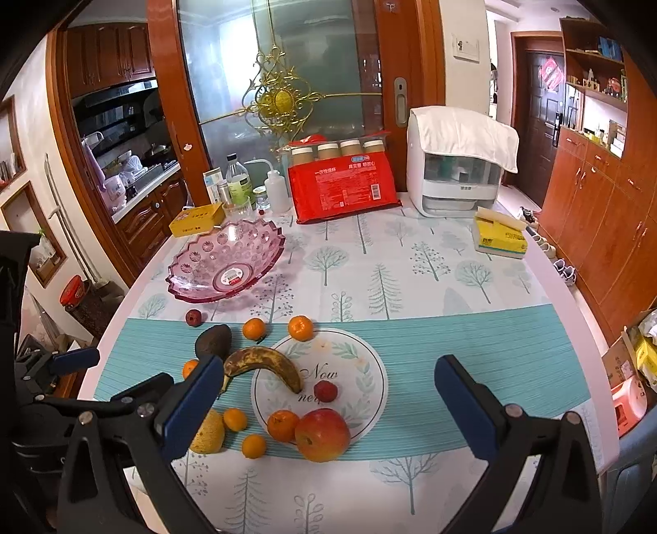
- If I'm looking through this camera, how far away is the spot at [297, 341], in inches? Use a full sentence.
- Measured from the camera, the spot at [297, 341] is 16.1 inches away.
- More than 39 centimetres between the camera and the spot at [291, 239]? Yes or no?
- Yes.
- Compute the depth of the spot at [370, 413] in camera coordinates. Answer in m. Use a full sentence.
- From the viewpoint of this photo, the spot at [370, 413] is 0.311 metres away.
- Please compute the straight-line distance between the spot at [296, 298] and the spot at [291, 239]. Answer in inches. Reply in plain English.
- Straight-line distance, the spot at [296, 298] to the spot at [291, 239]: 7.9 inches.
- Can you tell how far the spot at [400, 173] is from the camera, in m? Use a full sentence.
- In camera coordinates, the spot at [400, 173] has a depth of 0.728 metres.
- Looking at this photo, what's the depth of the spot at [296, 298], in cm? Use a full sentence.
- The estimated depth of the spot at [296, 298] from the camera is 47.9 centimetres.
